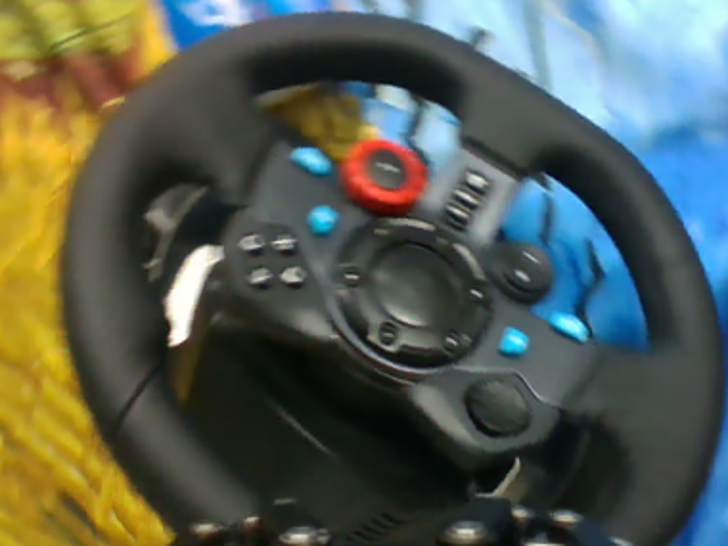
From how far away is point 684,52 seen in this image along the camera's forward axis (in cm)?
44.9

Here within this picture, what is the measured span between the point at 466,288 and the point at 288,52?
0.403 feet

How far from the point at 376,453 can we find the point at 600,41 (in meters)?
0.250

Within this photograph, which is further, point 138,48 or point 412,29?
point 138,48

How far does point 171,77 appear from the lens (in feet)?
1.098

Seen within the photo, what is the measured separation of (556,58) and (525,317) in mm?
180

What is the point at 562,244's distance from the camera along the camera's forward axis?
47.8 cm

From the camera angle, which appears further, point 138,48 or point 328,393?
point 138,48

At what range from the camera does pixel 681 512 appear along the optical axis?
31.6 cm

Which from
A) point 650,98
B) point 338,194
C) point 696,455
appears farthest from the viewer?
point 650,98

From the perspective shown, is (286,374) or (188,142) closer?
(188,142)

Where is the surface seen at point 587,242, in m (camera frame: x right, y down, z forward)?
(0.124, -0.017, 0.475)

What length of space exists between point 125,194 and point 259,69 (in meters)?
0.082

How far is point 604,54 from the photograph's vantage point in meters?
0.459

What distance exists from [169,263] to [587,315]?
0.224 metres

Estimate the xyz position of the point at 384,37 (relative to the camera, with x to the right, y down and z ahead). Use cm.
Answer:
(0.9, -10.4, 38.1)

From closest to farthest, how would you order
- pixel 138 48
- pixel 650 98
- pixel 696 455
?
pixel 696 455 → pixel 650 98 → pixel 138 48

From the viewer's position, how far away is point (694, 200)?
45.9cm

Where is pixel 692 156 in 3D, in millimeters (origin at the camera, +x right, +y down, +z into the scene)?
(175, -62, 456)

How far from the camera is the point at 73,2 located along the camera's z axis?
0.522 meters

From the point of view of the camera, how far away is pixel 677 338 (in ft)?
1.154

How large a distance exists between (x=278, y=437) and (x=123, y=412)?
11.1 cm

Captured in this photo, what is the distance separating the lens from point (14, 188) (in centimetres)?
55.0
